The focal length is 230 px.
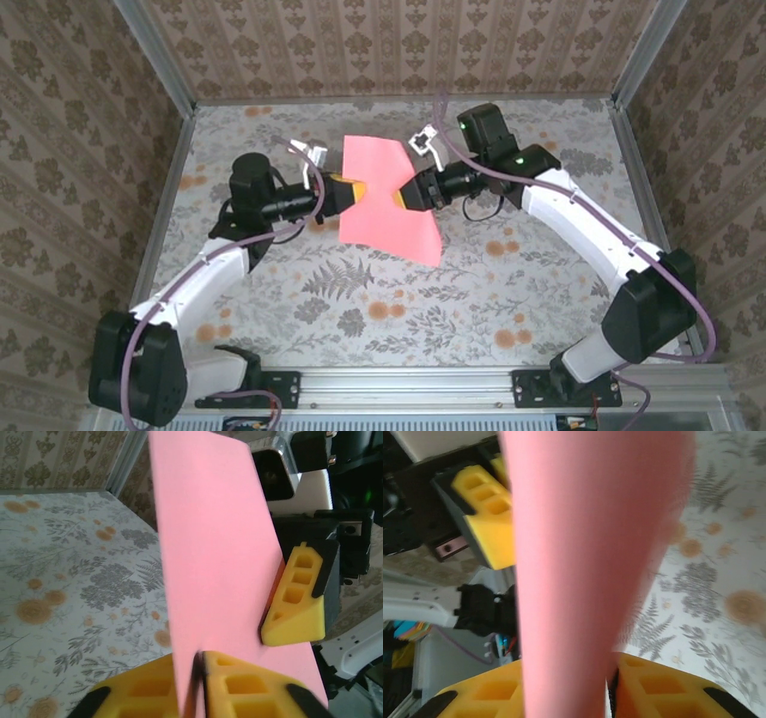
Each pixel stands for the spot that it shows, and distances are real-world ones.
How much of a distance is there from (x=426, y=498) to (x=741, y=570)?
1.097 feet

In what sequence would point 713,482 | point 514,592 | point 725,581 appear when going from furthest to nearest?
point 514,592
point 713,482
point 725,581

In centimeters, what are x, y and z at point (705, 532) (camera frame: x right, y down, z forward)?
(18.5, -6.0, 33.3)

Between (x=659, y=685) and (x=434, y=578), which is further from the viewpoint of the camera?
(x=434, y=578)

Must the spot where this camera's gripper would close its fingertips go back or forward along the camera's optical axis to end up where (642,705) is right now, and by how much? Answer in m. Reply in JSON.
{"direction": "back", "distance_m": 0.038}

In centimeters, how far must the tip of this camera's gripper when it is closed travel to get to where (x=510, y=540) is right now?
6.6

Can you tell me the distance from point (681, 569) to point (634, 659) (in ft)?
0.953

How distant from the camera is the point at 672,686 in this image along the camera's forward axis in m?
0.069

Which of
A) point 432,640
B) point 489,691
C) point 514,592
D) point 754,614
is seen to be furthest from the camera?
point 432,640

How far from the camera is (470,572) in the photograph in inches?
30.83

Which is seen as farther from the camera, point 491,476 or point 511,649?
point 511,649

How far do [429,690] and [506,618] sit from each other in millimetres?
468

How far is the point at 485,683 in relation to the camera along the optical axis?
0.223 ft

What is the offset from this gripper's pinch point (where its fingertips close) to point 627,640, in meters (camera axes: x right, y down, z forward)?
(0.077, 0.065, 0.260)

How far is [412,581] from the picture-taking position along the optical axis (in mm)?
648

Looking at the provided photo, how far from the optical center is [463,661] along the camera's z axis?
25.15 inches

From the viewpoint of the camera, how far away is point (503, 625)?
0.476 metres

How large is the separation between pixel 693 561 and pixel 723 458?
0.172 metres

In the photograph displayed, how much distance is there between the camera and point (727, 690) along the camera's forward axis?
0.844 feet

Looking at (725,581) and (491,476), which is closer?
(491,476)

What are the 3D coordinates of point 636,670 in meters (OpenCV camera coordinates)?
(0.019, 0.030, 0.073)

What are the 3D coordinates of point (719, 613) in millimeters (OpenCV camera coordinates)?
(179, 49, 288)

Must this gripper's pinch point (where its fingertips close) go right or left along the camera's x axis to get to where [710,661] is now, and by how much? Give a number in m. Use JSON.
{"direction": "right", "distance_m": 0.159}

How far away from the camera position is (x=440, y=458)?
5.27 inches

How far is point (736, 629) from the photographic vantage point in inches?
10.69

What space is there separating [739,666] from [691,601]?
9.1cm

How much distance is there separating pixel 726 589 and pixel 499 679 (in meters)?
0.307
